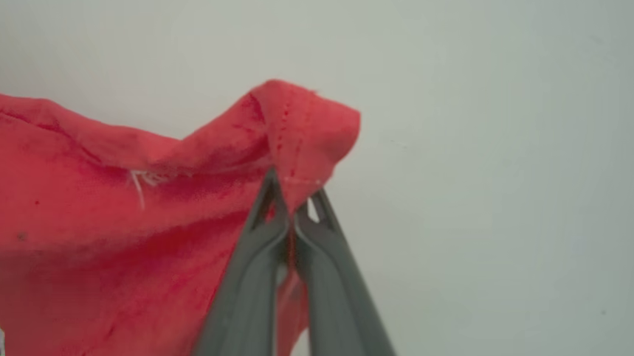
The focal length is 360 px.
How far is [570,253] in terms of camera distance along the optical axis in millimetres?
303

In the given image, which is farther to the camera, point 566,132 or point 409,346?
point 409,346

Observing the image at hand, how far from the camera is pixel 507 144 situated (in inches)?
11.24

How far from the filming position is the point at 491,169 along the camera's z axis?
29.0cm

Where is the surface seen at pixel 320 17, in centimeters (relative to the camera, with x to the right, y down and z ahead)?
(0.3, -13.4, 29.3)

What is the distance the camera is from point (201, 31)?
0.968 ft

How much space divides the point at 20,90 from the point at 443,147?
0.371m

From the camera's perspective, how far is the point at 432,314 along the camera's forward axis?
0.330m

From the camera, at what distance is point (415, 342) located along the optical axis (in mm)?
340

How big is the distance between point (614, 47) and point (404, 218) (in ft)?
0.686

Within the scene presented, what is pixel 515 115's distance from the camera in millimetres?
291

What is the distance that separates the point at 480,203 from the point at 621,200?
4.15 inches

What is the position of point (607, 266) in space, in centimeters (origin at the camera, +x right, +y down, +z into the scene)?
(23.2, 7.1, 30.5)

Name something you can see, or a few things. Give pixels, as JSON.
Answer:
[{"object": "garment", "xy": [38, 204]}]

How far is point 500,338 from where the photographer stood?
333mm

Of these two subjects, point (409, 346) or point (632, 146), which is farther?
point (409, 346)

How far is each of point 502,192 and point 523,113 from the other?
0.064m
